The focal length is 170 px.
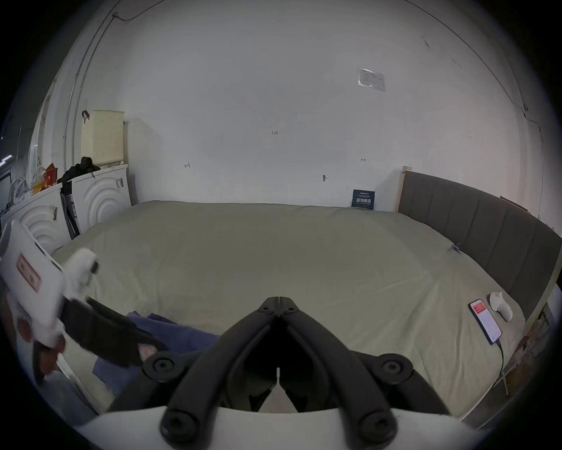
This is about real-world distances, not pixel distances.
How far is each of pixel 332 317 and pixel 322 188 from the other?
91.7 centimetres

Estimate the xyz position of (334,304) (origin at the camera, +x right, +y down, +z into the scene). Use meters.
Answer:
(0.116, 0.171, 0.324)

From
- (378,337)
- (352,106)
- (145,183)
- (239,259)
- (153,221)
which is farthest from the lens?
(145,183)

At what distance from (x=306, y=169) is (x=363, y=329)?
0.97m

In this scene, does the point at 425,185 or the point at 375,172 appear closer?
the point at 425,185

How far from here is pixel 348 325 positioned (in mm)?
269

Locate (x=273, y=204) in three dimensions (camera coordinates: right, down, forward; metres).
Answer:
(-0.047, -0.137, 1.061)

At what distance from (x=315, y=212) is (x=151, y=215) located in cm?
96.3

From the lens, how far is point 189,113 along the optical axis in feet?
2.94

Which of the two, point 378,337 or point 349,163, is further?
point 349,163

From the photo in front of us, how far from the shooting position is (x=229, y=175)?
3.496ft

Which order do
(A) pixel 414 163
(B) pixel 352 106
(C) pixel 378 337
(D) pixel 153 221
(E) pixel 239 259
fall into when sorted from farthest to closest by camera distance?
(A) pixel 414 163
(B) pixel 352 106
(D) pixel 153 221
(E) pixel 239 259
(C) pixel 378 337

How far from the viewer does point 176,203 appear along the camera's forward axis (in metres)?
1.05

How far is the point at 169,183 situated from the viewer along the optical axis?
1093mm

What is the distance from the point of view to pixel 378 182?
1043 mm

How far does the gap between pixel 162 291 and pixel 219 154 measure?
3.139ft

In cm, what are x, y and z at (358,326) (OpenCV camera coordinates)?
(15.2, 19.9, 26.5)

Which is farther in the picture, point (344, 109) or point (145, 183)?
point (145, 183)

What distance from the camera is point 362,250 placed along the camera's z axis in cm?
52.1

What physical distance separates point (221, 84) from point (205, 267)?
3.824 ft

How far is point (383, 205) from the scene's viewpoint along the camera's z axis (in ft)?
3.61

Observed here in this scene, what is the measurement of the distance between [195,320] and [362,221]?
0.82 m

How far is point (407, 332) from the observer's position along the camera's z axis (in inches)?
8.93
